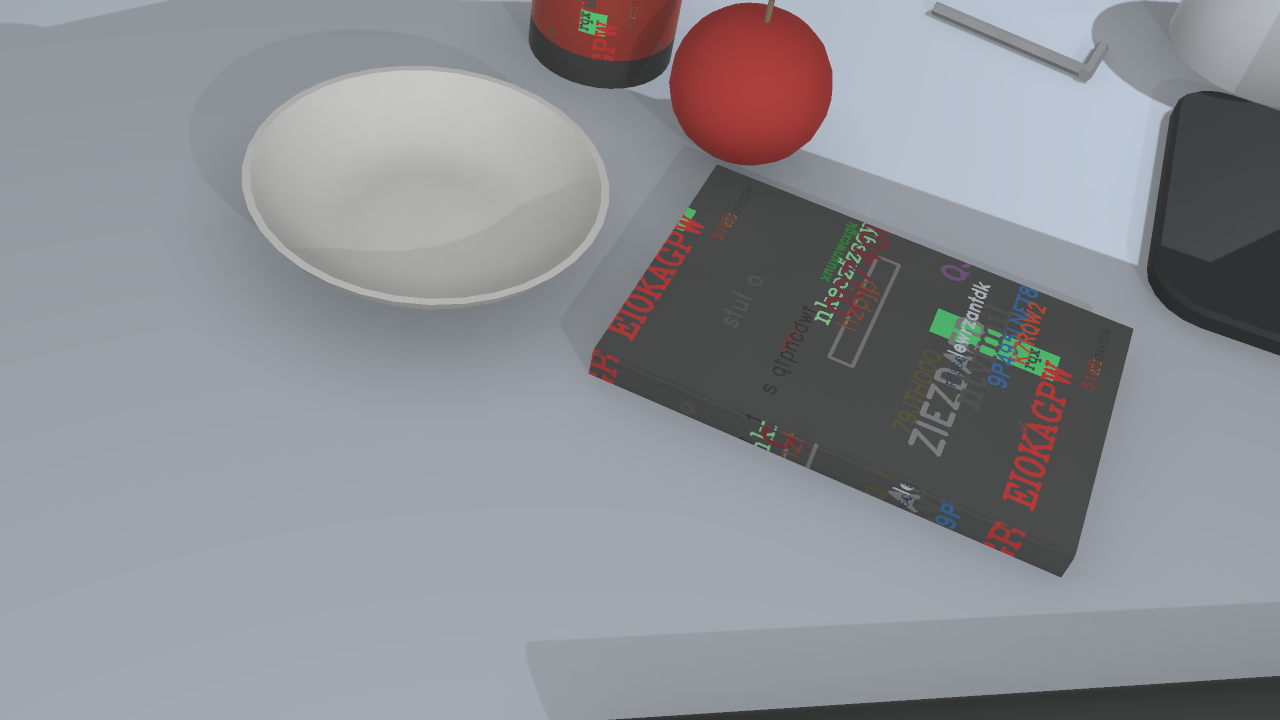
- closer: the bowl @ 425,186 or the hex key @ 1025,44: bowl
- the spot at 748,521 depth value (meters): 0.460
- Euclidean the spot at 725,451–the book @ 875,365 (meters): 0.067
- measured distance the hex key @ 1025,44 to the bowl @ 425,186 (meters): 0.319
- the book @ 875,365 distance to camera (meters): 0.500
